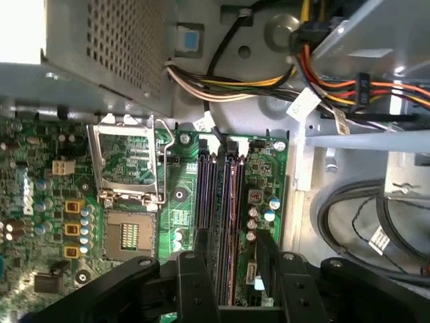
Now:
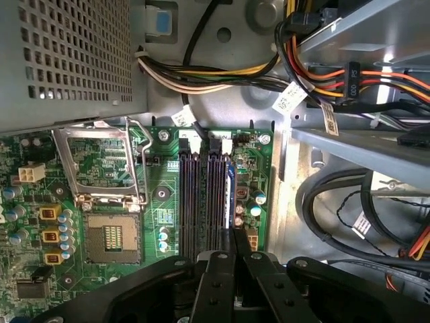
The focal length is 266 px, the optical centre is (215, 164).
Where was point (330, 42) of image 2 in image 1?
[339, 46]
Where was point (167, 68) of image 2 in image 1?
[193, 77]
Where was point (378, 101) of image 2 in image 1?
[391, 113]
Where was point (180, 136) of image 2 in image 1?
[200, 138]
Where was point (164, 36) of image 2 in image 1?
[191, 52]
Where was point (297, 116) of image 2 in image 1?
[311, 126]
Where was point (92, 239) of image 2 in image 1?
[110, 236]
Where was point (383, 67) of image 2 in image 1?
[394, 81]
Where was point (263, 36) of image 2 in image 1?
[280, 54]
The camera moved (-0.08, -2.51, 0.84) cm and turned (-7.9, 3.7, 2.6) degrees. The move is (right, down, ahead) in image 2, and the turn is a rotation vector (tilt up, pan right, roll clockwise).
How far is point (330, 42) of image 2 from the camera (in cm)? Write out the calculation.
In image 1: (339, 46)
Lens distortion: small
Corrected for the turn = (339, 46) rotated by (7.9, -3.7, -2.6) degrees = (321, -2)
Parallax in y = -2 - 42 = -44 px
Pixels from centre = -2 - 164 = -166 px
Depth = (focal length * move down - pixels from centre * move ahead) / parallax = (266 * (-2.51) - (-166) * 0.84) / (-44) = (-667.66 - (-139.44)) / (-44) = -528.22 / (-44) = 12.0 cm
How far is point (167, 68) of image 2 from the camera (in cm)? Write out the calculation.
In image 1: (193, 77)
Lens distortion: small
Corrected for the turn = (193, 77) rotated by (7.9, -3.7, -2.6) degrees = (169, 35)
Parallax in y = 35 - 68 = -33 px
Pixels from centre = 35 - 164 = -129 px
Depth = (focal length * move down - pixels from centre * move ahead) / parallax = (266 * (-2.51) - (-129) * 0.84) / (-33) = (-667.66 - (-108.36)) / (-33) = -559.3 / (-33) = 16.9 cm
